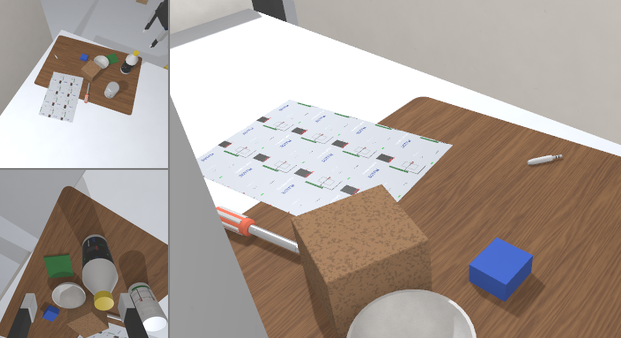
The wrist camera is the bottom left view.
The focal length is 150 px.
When the block located at (50, 313) and the tile located at (58, 265) are compared by distance to the camera, the closer is the tile.
The distance from the camera to the can located at (147, 307) is 38.1cm.
In this image, the depth of the bowl located at (68, 295) is roughly 48.7cm.
The picture puts the box located at (87, 319) at a depth of 44.0cm.
From the viewpoint of this photo, the bottle located at (99, 271) is 25.8cm away.
The camera is separated from the spot at pixel (70, 222) by 36.8cm.
